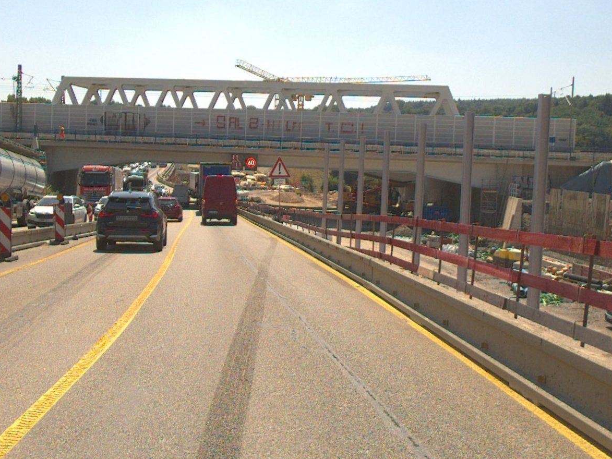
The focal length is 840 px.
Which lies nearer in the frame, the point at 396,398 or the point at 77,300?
the point at 396,398

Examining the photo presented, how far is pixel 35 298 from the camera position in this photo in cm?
1237

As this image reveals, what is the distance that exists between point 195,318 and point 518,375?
15.9 ft

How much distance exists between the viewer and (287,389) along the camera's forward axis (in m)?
6.87

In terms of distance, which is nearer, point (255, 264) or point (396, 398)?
point (396, 398)

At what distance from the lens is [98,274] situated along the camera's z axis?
16513 mm

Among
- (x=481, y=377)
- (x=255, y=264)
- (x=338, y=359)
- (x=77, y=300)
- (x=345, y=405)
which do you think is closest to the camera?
(x=345, y=405)

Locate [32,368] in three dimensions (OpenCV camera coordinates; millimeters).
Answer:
(-2428, 1174, 7415)

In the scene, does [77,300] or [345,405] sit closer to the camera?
[345,405]

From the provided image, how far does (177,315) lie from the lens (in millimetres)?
10854

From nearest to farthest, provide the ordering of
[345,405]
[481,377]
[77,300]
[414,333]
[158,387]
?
[345,405]
[158,387]
[481,377]
[414,333]
[77,300]

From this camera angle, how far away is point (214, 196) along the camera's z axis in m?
45.8

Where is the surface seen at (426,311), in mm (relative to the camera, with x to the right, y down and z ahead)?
(1507, 981, 10711)

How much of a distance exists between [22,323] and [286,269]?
8564 mm

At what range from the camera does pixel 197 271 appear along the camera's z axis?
17.6m

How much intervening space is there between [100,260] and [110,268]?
2.06m

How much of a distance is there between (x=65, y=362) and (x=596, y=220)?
2459 inches

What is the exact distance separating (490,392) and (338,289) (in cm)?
756

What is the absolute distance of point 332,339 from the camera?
30.5 feet

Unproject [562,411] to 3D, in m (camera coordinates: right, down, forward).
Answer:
(1.86, 1.26, 6.26)

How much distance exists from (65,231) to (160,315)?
51.5 ft

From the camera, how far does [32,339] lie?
886cm

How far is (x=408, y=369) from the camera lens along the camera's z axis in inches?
303
